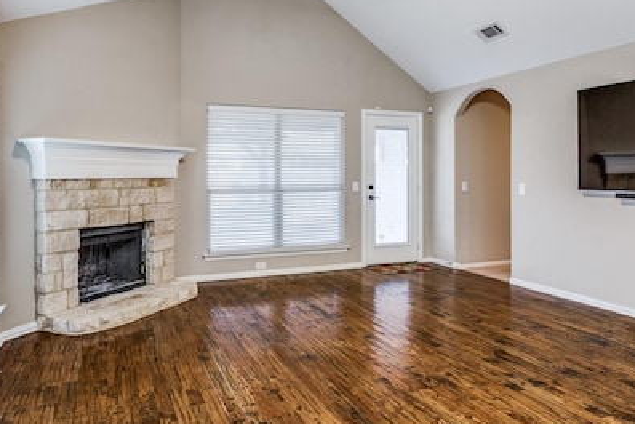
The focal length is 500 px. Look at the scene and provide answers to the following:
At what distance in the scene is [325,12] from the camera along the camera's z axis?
637 cm

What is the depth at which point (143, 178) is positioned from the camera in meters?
5.12

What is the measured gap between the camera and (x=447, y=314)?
4714 mm

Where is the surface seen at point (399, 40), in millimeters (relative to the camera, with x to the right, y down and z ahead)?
(1054, -2225, 6272)

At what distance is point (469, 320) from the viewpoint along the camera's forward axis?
451cm

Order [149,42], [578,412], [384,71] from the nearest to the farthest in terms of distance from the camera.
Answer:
[578,412] → [149,42] → [384,71]

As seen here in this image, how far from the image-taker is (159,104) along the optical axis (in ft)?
17.8

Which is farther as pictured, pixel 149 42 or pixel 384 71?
pixel 384 71

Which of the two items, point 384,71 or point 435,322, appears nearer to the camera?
point 435,322

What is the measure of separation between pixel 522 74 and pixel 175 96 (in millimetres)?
3992

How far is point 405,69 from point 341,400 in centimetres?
506

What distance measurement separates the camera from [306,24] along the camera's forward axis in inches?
247

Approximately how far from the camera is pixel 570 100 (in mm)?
5071

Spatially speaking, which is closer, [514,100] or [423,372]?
[423,372]

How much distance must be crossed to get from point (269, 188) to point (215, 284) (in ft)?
4.38

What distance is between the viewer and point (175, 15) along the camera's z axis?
5.50m

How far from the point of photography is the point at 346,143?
663cm

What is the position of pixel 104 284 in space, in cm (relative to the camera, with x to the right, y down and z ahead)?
(-211, 70, 504)

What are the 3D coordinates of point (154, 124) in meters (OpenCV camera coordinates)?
(-1.79, -0.98, 5.41)

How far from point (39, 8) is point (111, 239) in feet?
7.27

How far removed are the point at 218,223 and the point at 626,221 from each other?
4.31 metres

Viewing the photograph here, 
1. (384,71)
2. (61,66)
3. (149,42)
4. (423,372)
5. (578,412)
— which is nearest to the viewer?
(578,412)

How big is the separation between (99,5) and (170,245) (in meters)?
2.57
